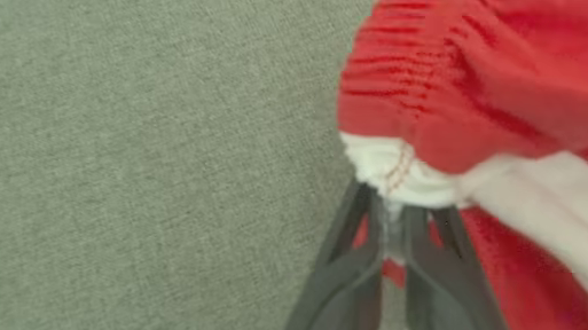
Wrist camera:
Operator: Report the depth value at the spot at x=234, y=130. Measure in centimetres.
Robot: About 19.0 cm
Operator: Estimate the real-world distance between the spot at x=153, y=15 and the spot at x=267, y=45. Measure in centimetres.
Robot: About 4.6 cm
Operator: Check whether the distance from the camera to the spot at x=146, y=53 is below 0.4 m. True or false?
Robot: True
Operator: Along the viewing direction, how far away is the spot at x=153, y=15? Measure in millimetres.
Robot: About 215 mm
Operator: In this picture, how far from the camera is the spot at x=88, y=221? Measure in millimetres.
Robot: About 182 mm
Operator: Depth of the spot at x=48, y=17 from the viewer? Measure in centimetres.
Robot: About 22.0 cm
